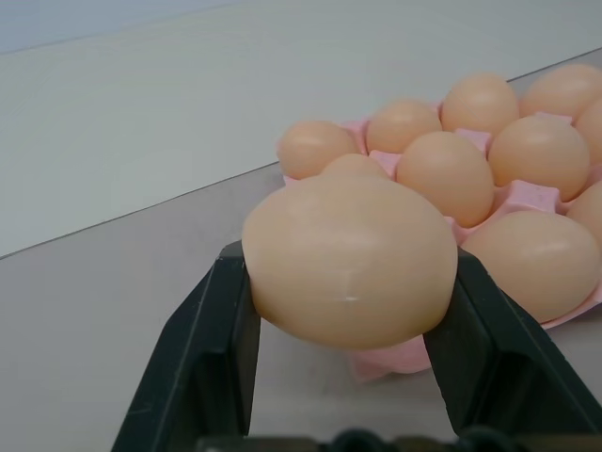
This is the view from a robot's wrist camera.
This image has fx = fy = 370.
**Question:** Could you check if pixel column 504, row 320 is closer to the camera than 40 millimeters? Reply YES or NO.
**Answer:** NO

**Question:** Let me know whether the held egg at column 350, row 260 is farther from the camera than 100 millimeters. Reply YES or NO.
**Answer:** NO

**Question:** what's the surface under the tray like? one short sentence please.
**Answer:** it's a plain, smooth grey surface.

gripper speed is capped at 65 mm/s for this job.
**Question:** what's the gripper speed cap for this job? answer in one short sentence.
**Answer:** the gripper speed is capped at 65 mm/s.

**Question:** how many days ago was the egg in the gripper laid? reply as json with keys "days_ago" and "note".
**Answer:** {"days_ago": null, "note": "can't tell when it was laid from a photo"}

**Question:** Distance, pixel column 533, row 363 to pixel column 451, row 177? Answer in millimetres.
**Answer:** approximately 97 millimeters

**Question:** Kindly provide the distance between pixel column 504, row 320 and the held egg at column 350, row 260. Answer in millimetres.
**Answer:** approximately 29 millimeters

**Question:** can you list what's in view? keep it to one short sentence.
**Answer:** there's a dark gripper holding an egg, and a pink tray with more eggs on a grey surface.

